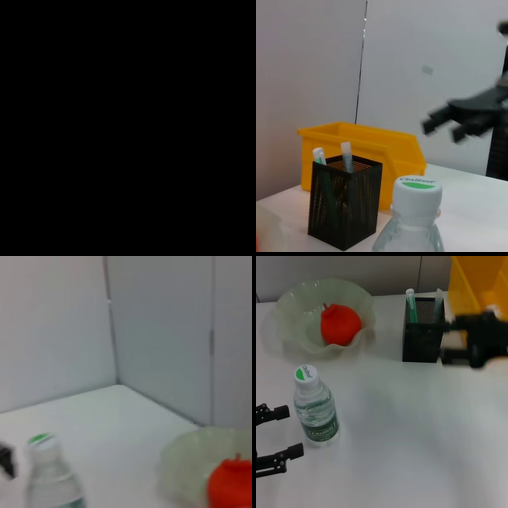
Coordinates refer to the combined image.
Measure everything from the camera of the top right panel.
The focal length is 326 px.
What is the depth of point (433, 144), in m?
0.95
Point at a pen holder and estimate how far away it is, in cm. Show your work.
Position in the image: (344, 209)
Edges: (310, 199), (378, 205)
Span in pixels = sqrt((378 - 310)**2 + (205 - 199)**2) = 68 px
True span ~ 9.7 cm
Depth = focal length * true span / span in pixels = 326 * 9.7 / 68 = 46.5 cm
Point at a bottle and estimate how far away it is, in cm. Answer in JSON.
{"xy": [413, 220], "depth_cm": 19.8}
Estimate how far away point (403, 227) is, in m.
0.20
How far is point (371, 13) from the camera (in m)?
0.95
